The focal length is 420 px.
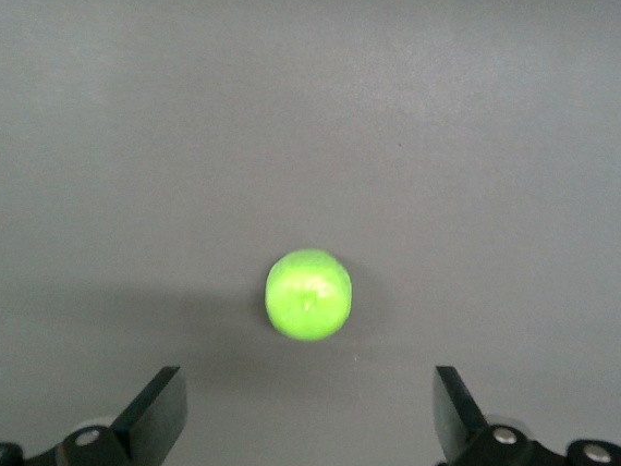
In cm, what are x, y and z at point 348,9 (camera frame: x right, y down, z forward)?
(3.3, -19.6, 36.6)

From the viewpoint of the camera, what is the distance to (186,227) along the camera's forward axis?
39.0 cm

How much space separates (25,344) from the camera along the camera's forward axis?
407 mm

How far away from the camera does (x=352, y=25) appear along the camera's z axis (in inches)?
14.45

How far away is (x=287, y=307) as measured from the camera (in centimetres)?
32.8

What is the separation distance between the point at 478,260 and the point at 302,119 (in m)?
0.21

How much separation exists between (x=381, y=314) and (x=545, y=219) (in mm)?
175

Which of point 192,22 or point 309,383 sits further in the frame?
point 309,383

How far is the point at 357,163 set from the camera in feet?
1.25

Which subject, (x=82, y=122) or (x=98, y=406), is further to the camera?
(x=98, y=406)

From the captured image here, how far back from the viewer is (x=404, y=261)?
38.8cm

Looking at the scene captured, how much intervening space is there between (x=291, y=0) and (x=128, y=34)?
14.6 centimetres

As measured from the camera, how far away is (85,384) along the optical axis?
40.9cm

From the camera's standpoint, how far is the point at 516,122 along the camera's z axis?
37.1 centimetres

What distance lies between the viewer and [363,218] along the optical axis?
38.5cm

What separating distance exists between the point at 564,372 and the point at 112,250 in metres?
0.44

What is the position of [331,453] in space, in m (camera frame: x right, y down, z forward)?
(0.021, 0.216, 0.410)

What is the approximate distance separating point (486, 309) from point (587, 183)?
0.15 m

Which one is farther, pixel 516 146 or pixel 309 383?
pixel 309 383

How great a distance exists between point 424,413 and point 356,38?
0.35 m

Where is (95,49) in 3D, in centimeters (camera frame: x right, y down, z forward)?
(-18.9, -16.2, 37.6)
